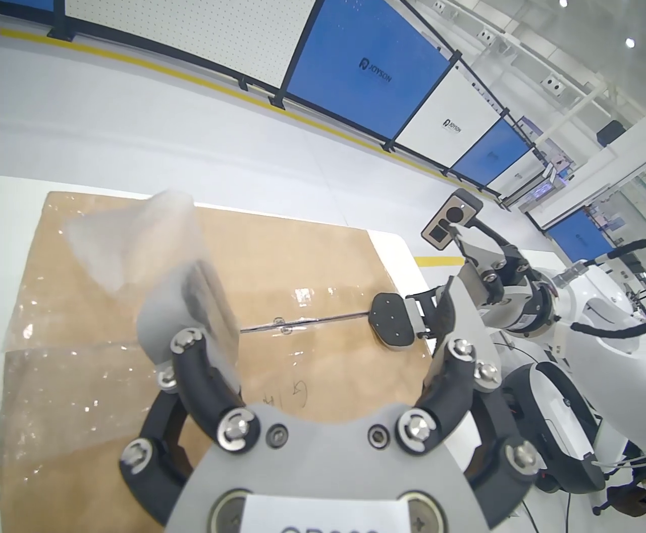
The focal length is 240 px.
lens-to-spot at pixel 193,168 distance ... 1.2 m
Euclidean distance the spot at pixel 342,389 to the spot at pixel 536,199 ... 7.1 m
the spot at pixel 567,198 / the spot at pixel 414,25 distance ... 5.5 m
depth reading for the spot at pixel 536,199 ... 5.2 m
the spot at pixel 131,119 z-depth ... 1.2 m
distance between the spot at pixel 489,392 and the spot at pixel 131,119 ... 1.7 m
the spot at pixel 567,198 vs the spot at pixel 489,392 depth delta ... 4.9 m
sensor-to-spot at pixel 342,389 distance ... 0.2 m
